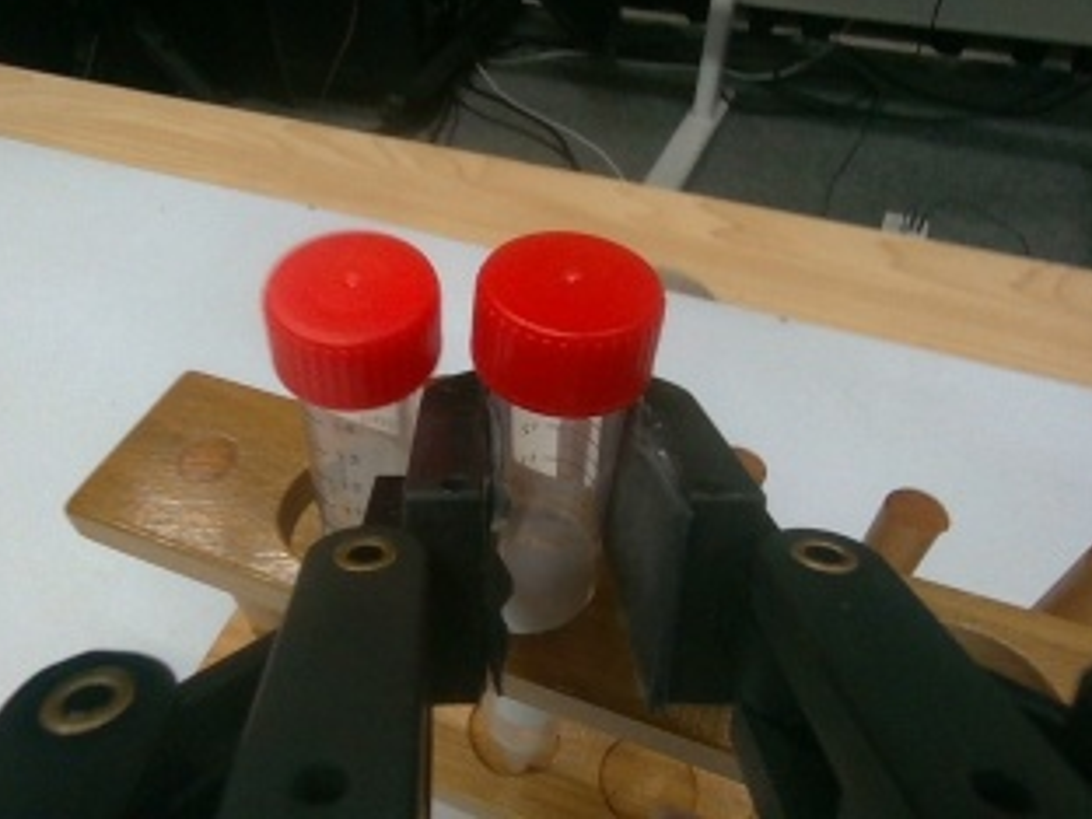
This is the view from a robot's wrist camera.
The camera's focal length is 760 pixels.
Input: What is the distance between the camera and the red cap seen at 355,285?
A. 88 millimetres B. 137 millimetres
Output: A
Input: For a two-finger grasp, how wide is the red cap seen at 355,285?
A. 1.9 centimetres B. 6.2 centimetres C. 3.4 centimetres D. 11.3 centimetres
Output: A
